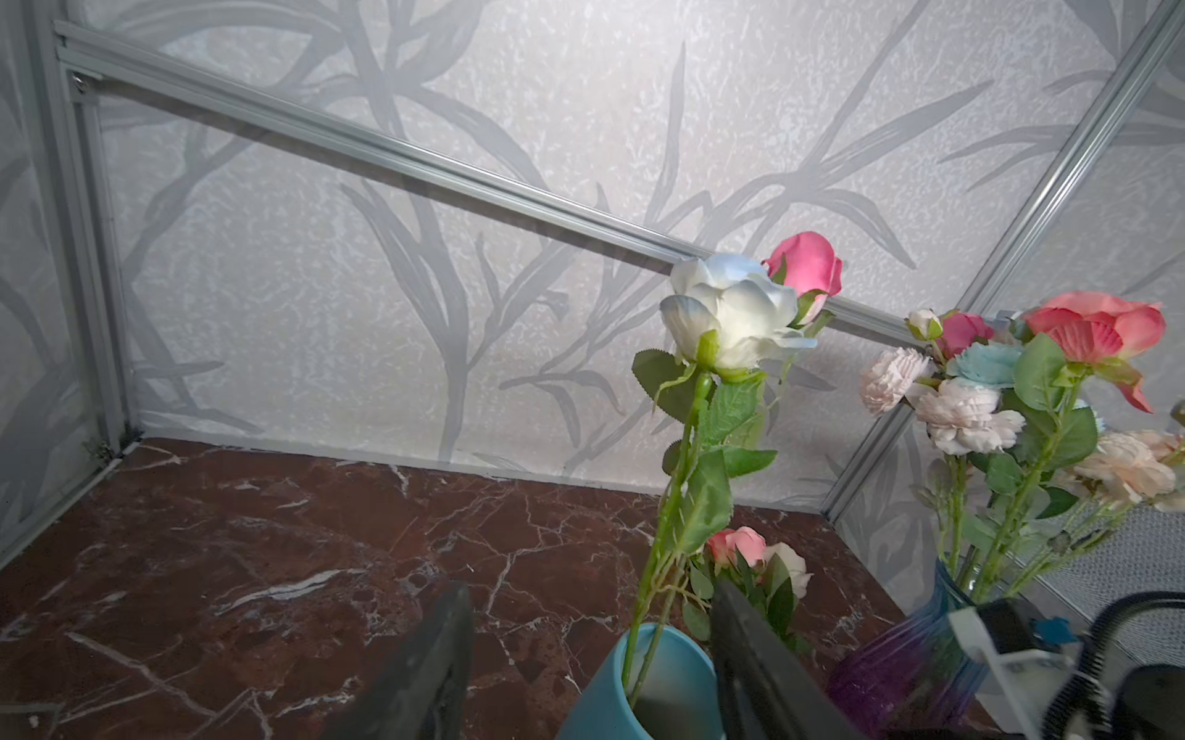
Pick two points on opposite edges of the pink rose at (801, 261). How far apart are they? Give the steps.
Physical span ≈ 4.6 cm
Endpoints: (784, 240), (829, 297)
Apparent span = √((829 − 784)² + (297 − 240)²) = 73 px
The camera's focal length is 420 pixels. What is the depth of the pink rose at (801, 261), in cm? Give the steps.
Depth = focal length × physical span ÷ apparent span = 420 × 4.6 ÷ 73 = 26.5 cm
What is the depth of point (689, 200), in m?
0.57
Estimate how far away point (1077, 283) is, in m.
0.62
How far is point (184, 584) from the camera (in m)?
0.39
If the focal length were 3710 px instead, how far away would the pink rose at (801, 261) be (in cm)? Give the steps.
Depth = focal length × physical span ÷ apparent span = 3710 × 4.6 ÷ 73 = 233.8 cm
